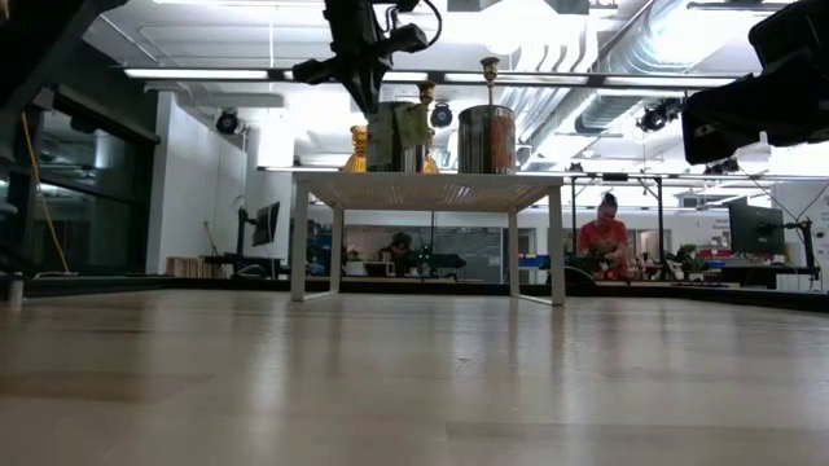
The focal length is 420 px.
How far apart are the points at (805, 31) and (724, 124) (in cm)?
9.5
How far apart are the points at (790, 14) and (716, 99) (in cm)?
10.1
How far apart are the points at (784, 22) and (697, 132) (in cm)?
10.9
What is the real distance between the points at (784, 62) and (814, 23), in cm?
4.7
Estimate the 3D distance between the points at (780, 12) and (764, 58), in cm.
3.9
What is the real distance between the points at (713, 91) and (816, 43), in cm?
9.4
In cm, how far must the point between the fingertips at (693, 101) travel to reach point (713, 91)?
1.4
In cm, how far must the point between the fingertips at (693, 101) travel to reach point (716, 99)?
1.5
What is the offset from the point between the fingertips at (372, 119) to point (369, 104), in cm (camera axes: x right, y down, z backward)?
-0.2, -1.7, 1.5
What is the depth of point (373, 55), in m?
0.550
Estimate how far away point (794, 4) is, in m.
0.335
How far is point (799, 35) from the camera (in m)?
0.342
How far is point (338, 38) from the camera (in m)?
0.543
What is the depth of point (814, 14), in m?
0.331
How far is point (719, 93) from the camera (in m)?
0.329
